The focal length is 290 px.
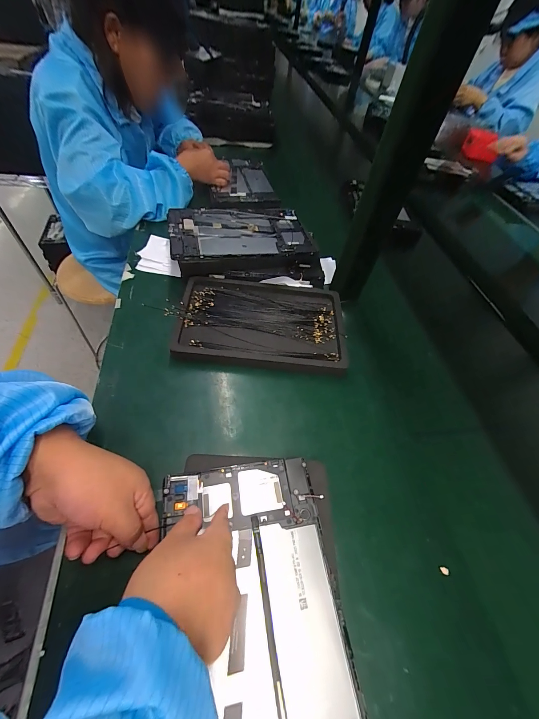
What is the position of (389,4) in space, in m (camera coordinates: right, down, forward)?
(0.512, -1.514, 1.219)

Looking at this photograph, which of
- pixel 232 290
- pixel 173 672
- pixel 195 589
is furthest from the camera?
pixel 232 290

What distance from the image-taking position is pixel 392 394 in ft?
1.332

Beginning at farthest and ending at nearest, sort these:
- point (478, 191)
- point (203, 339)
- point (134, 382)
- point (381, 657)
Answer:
point (478, 191) → point (203, 339) → point (134, 382) → point (381, 657)

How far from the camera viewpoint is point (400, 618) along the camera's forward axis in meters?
0.258

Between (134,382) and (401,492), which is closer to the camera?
(401,492)

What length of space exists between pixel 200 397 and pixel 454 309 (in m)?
0.603

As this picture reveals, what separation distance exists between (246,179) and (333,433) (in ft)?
2.085

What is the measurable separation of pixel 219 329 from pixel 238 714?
1.226 ft

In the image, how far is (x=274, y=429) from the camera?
13.90 inches

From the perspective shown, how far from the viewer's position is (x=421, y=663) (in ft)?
0.796

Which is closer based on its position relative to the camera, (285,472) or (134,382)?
(285,472)

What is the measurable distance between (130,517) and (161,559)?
5.5cm

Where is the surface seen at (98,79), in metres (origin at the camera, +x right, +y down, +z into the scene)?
(-0.350, -0.571, 0.584)

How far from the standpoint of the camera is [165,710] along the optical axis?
130 mm

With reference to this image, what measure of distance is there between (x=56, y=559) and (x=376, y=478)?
32.7 centimetres

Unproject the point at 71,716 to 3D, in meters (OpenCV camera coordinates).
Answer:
(-0.085, 0.153, 0.122)

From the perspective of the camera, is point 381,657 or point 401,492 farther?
point 401,492

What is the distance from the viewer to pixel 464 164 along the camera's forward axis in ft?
2.816

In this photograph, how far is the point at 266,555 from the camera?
0.866 ft

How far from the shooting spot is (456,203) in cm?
94.6

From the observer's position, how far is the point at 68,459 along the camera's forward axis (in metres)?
0.226

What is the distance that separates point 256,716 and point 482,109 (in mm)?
1679
